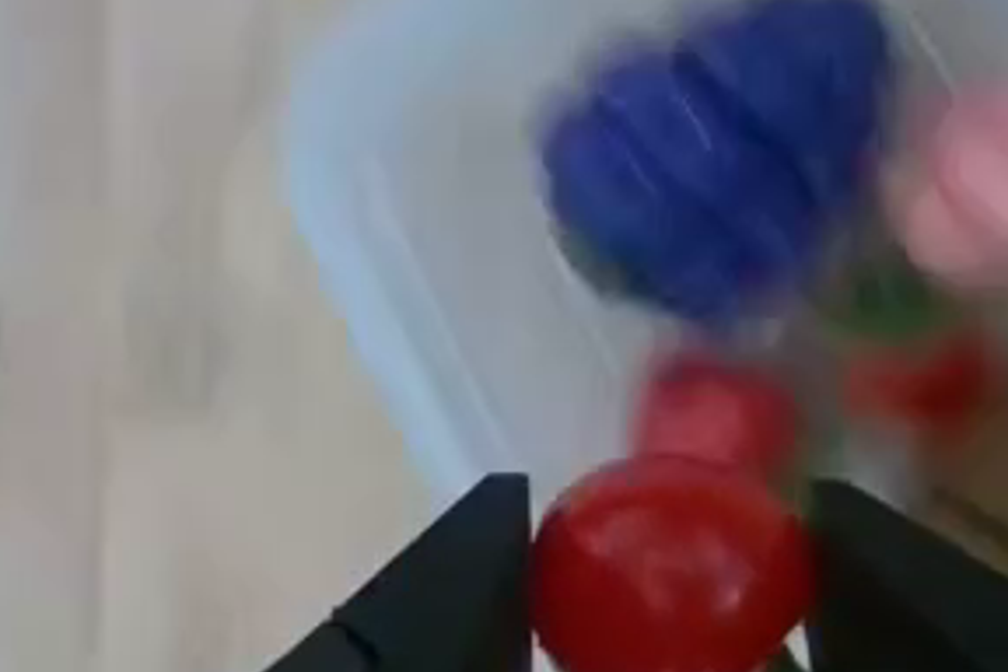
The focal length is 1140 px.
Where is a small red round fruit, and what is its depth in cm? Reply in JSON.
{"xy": [677, 575], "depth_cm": 9.3}
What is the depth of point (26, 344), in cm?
26.7
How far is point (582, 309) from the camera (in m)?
0.226
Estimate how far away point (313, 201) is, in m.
0.243
